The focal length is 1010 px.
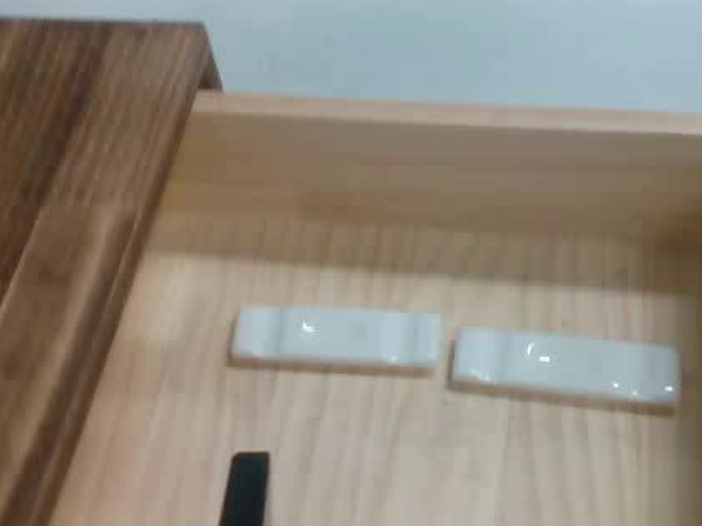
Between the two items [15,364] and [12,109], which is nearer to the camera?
[15,364]

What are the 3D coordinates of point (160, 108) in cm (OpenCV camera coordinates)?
(-9.8, -8.0, 52.3)

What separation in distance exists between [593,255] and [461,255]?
0.074 m

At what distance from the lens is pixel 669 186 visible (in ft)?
1.779

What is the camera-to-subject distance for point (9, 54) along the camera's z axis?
555 mm

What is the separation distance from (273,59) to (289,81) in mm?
25

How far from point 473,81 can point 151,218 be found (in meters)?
0.270

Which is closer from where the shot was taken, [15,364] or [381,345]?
[15,364]

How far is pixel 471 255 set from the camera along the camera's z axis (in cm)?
58.7

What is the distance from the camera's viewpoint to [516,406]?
20.78 inches

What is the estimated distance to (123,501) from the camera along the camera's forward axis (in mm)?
519

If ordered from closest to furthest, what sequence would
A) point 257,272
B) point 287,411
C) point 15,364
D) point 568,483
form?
point 15,364 < point 568,483 < point 287,411 < point 257,272

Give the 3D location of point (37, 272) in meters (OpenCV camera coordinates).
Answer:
(-0.144, 0.004, 0.464)

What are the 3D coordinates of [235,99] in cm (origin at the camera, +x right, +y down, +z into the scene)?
(-6.4, -9.0, 56.1)

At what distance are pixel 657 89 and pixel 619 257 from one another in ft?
0.442

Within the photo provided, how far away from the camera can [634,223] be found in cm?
57.0

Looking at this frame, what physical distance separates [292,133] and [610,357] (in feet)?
0.683

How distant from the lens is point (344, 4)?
2.395ft

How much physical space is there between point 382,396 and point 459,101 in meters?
0.221

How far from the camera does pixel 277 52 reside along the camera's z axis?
0.707 m

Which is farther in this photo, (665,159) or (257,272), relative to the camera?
(257,272)

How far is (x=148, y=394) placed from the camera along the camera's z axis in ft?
1.819

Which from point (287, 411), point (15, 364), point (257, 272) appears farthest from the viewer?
point (257, 272)
